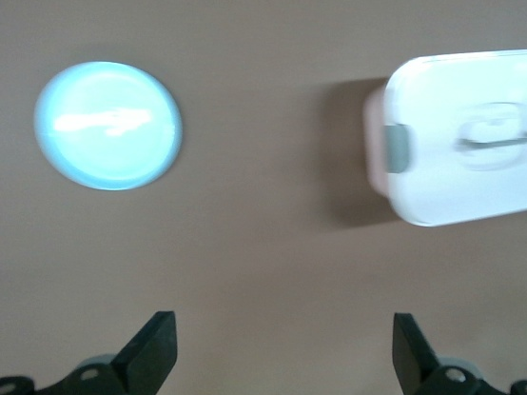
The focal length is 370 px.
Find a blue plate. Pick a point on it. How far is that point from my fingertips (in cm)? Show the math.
Where the fingertips would meet: pixel (284, 333), depth: about 16.4 cm
Blue plate: pixel (108, 124), depth: about 54.6 cm
Ahead = object depth - fingertip depth = 54.6 - 16.4 = 38.2 cm
Right of the fingertips: about -28.6 cm
Down from the fingertips: about -16.7 cm
Total distance = sqrt(ahead^2 + right^2 + down^2) = sqrt(38.2^2 + (-28.6)^2 + (-16.7)^2) = 50.6 cm
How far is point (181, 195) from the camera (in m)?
0.59
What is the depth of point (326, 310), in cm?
68.3
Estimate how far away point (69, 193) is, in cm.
55.4
